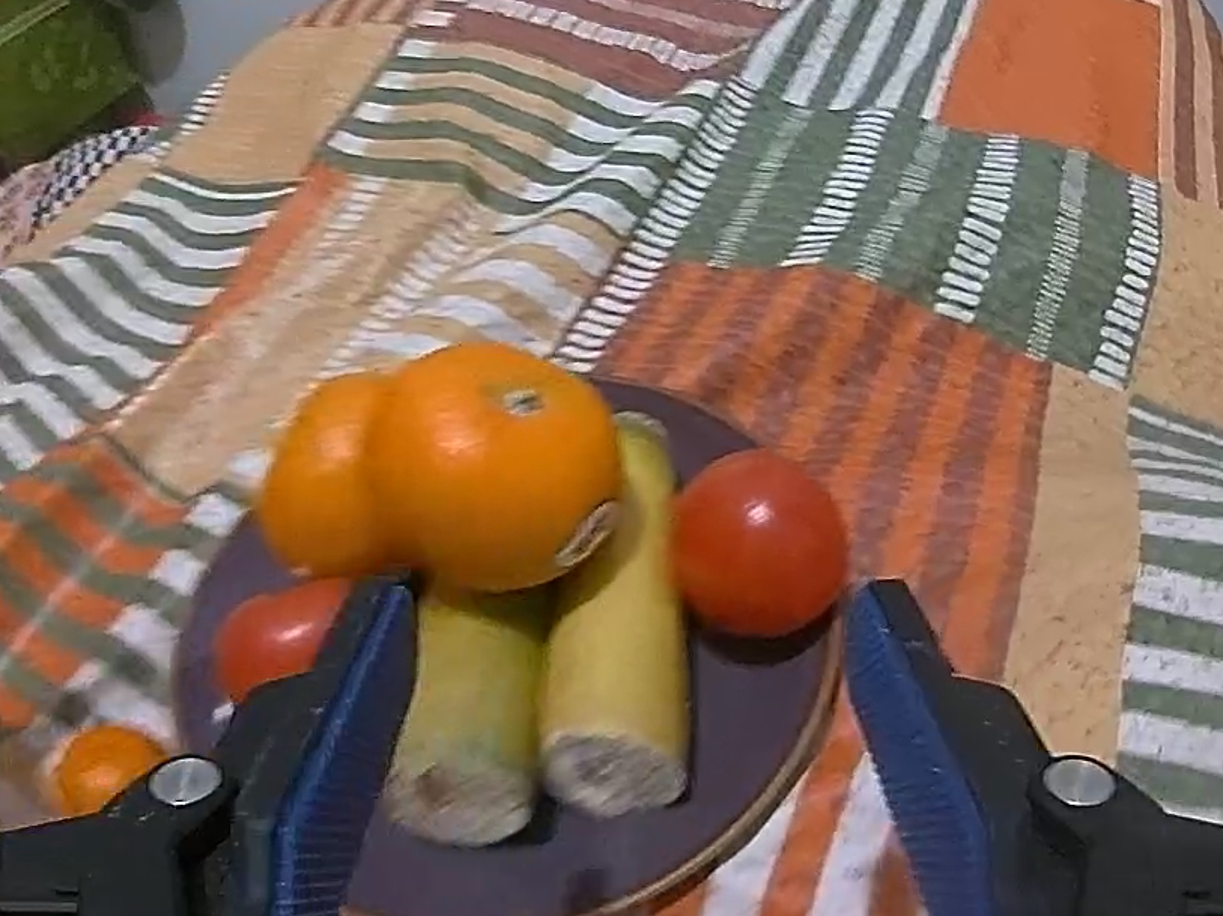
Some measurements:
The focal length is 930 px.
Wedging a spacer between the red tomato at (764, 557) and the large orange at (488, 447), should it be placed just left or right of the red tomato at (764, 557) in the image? left
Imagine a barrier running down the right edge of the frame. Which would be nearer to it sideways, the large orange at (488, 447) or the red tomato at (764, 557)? the red tomato
